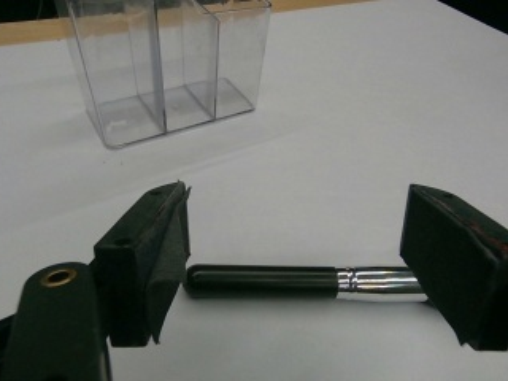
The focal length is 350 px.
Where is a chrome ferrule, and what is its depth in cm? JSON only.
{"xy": [365, 283], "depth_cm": 18.2}
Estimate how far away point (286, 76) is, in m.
0.349
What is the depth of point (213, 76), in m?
0.248
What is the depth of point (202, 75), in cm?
24.2
